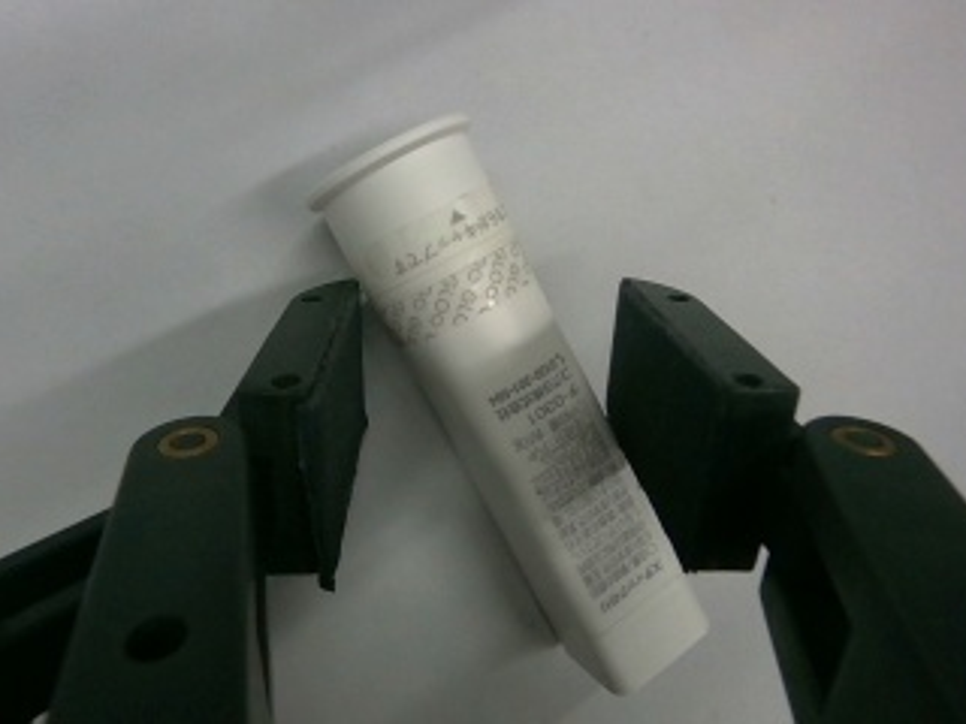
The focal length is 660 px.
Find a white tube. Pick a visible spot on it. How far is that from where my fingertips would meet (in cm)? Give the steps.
Where the fingertips would meet: pixel (503, 399), depth: about 11.2 cm
White tube: pixel (514, 396), depth: about 9.3 cm
Forward = object depth - fingertip depth = 9.3 - 11.2 = -1.9 cm
Right of the fingertips: about 0.0 cm
Down from the fingertips: about -0.2 cm
Total distance = sqrt(forward^2 + right^2 + down^2) = sqrt((-1.9)^2 + 0.0^2 + (-0.2)^2) = 1.9 cm
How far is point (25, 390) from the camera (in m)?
0.095
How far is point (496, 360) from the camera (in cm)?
9.2
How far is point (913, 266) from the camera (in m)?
0.144
